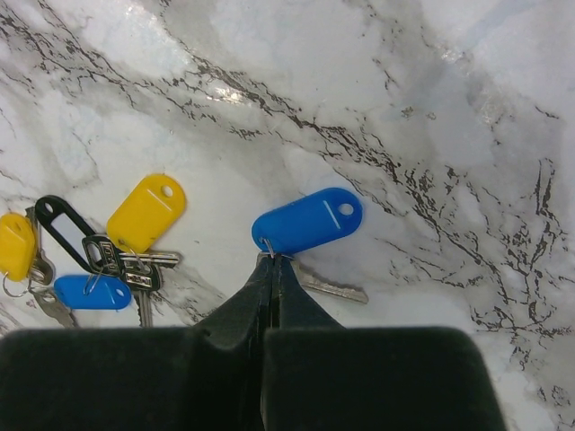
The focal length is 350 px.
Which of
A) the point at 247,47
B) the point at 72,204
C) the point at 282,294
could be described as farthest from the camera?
the point at 72,204

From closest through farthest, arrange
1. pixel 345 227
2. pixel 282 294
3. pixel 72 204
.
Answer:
pixel 282 294 < pixel 345 227 < pixel 72 204

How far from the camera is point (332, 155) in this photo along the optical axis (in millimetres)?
132

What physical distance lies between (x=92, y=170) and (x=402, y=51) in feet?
0.457

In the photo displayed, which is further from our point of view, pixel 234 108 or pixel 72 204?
pixel 72 204

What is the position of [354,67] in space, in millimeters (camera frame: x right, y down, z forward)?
(21, -50, 117)

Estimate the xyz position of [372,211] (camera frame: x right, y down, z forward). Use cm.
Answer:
(3.2, -0.2, 13.9)

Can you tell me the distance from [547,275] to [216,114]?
0.466 feet

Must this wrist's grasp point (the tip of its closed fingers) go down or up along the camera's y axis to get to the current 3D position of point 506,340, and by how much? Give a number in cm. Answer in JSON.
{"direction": "down", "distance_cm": 3.4}

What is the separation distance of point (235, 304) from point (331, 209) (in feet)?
0.199

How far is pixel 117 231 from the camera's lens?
6.57 inches

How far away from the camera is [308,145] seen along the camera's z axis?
0.434 ft

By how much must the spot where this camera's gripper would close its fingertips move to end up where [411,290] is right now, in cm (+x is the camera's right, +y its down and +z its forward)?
(5.8, 1.2, 0.3)

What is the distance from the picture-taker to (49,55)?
0.139m

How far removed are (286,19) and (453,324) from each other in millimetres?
140

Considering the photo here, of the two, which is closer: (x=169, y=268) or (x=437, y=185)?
(x=437, y=185)

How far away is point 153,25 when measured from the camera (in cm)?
12.5

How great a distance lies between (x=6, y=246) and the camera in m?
0.193

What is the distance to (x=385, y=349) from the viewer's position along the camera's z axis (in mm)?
33

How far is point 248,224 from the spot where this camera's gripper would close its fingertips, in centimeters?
2.1

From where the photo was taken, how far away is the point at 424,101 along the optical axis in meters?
0.117

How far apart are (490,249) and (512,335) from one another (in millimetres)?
46

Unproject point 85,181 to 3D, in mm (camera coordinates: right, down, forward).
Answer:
(-96, -17, 164)

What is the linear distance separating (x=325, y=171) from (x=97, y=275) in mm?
138

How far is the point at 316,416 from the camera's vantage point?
0.029 m

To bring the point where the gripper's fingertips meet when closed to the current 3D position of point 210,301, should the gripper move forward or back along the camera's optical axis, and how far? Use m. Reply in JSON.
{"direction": "forward", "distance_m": 0.033}
